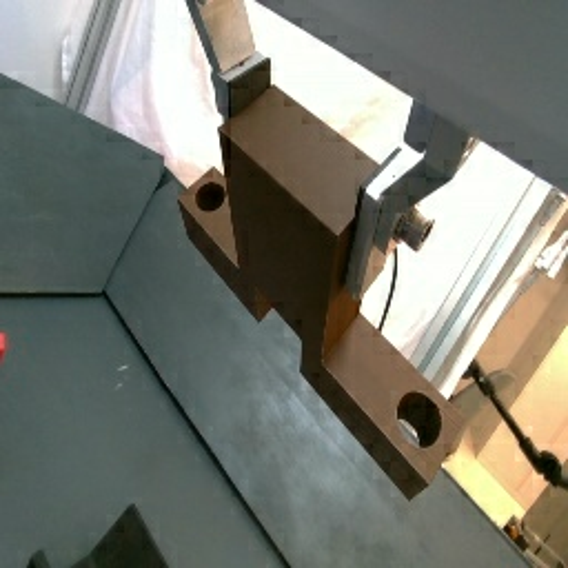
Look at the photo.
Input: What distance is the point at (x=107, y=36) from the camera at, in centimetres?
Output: 83.9 centimetres
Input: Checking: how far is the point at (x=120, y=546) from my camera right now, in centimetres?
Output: 28.1 centimetres
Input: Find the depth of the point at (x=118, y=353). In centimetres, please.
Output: 47.4 centimetres
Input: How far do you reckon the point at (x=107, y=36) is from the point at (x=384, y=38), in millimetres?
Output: 975 millimetres
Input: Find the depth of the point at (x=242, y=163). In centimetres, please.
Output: 15.3 centimetres
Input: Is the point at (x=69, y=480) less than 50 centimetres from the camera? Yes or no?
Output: yes
